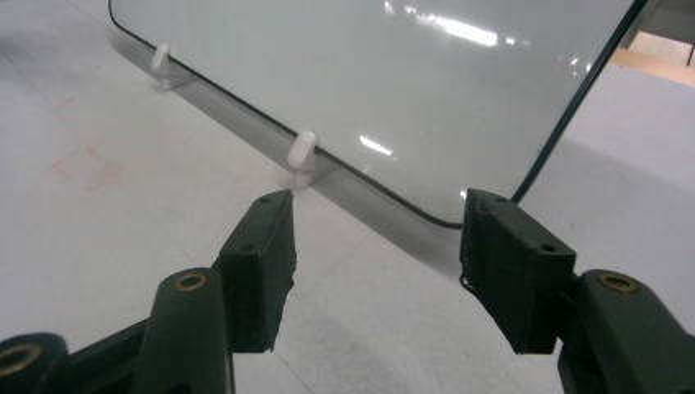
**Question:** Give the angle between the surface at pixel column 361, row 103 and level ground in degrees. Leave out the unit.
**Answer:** 50

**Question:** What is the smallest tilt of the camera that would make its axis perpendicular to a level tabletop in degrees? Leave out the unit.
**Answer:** 42

